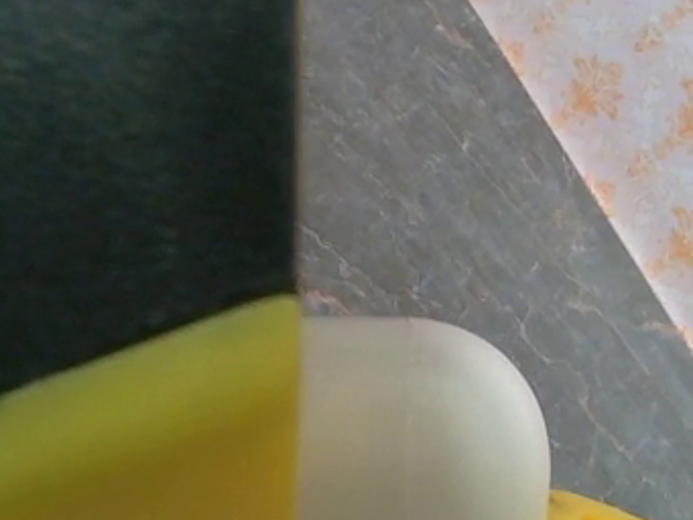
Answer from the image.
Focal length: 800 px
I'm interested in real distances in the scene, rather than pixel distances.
<question>The point at x=338, y=299 from the point at x=303, y=484, distance?</question>
<answer>It comes to 382mm.</answer>
<question>The point at x=425, y=116 from the point at x=635, y=374, distance?</question>
<answer>It comes to 229mm.</answer>
<question>The point at x=659, y=315 from the point at x=94, y=417, distance?</question>
<answer>It comes to 587mm.</answer>
<question>I'm trying to tell which is farther from the camera, the point at x=659, y=315 or the point at x=94, y=417.</question>
<answer>The point at x=659, y=315, I'd say.</answer>
<question>Distance from camera: which is greater, the point at x=635, y=374 or the point at x=303, y=484?</question>
<answer>The farther one is the point at x=635, y=374.</answer>
